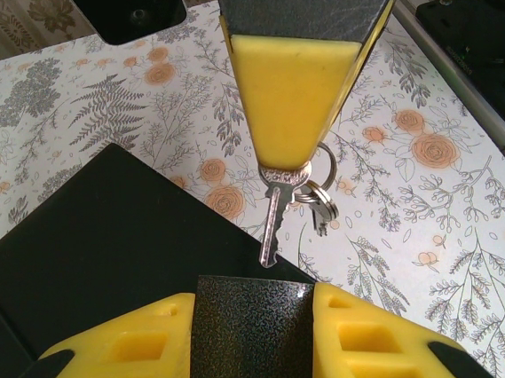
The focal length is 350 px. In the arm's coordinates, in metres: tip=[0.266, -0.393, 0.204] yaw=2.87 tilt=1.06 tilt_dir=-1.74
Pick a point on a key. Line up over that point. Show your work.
Key: at (272, 224)
Spot straight below the gripper: (249, 307)
Error right in the image ≈ 0.008 m
Error up in the image ≈ 0.022 m
Image right, in the arm's axes = (cos(yaw), sin(yaw)) = (cos(2.87), sin(2.87)) = (-0.963, 0.268)
Image up, in the arm's axes = (-sin(yaw), cos(yaw)) = (-0.268, -0.963)
Move = error right × image right + error up × image up = 0.008 × (-0.963, 0.268) + 0.022 × (-0.268, -0.963) = (-0.014, -0.019) m
Target = tip + move = (0.266, -0.393) + (-0.014, -0.019) = (0.252, -0.412) m
Distance to move = √((-0.014)² + (-0.019)²) = 0.024 m
Lined up already (within 0.02 m)? 0.024 ≥ 0.02, so no
